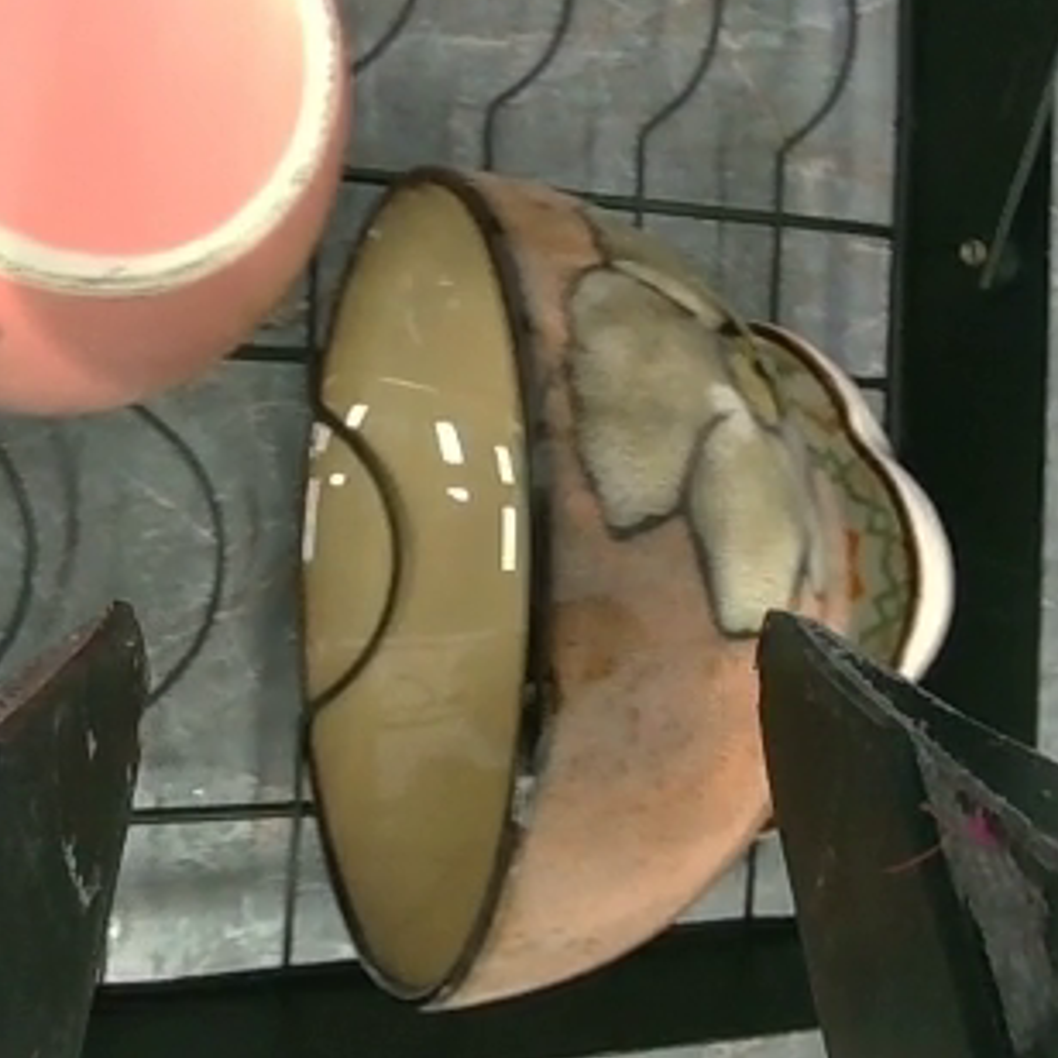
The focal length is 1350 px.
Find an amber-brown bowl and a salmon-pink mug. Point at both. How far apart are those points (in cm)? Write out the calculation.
Amber-brown bowl: at (578, 475), depth ≈ 16.0 cm
Salmon-pink mug: at (56, 97), depth ≈ 15.2 cm
Difference across the image ≈ 7.4 cm
Depth difference = 16.0 - 15.2 = 0.8 cm
Distance = √(difference across the image² + depth difference²) = √(7.4² + 0.8²) = 7.4 cm
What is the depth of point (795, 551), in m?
0.180
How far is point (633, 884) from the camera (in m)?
0.173
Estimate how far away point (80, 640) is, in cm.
13.5
